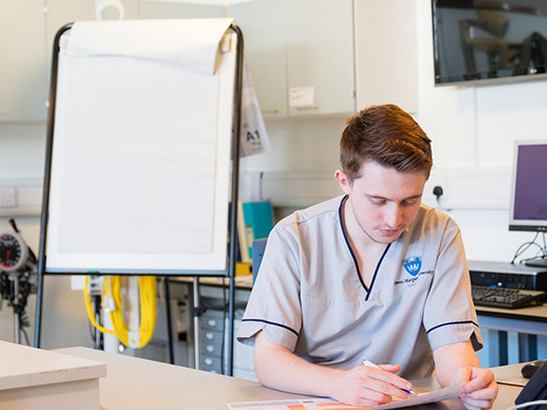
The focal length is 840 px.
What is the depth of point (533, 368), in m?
1.831
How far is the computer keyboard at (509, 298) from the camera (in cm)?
282.8
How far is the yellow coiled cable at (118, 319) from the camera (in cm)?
326.8
